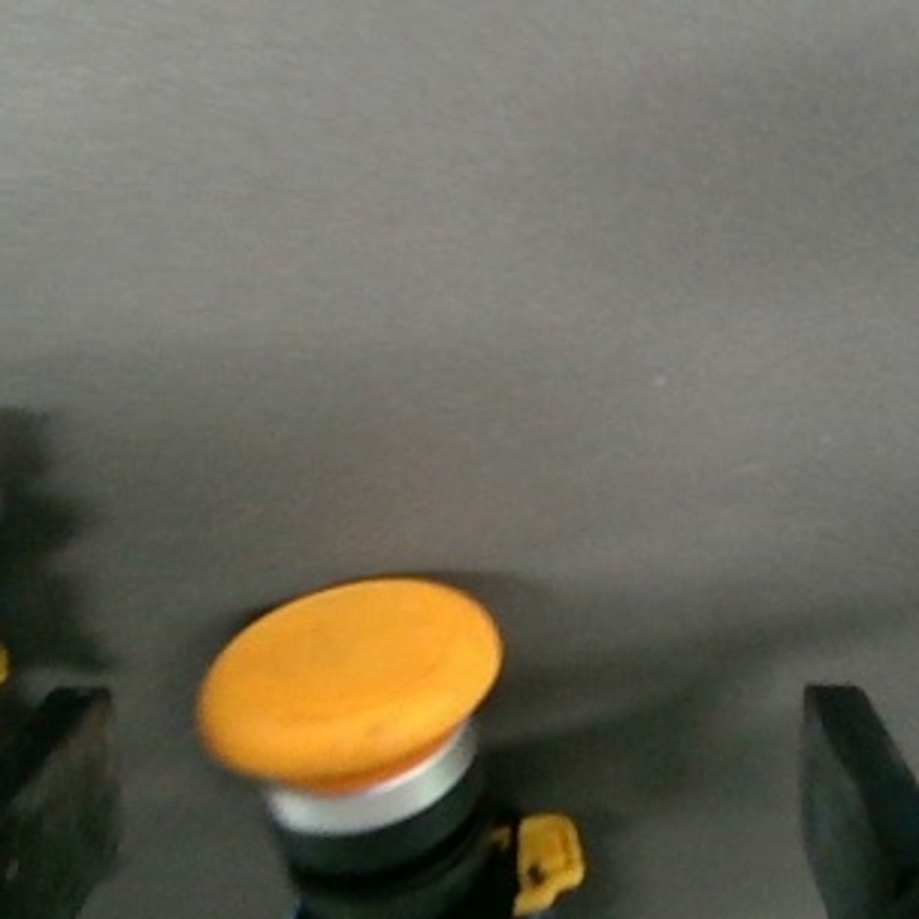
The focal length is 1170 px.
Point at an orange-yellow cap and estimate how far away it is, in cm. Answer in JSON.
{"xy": [346, 687], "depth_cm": 14.3}
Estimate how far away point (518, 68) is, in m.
0.15
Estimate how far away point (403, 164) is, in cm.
15.5
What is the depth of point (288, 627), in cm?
15.4
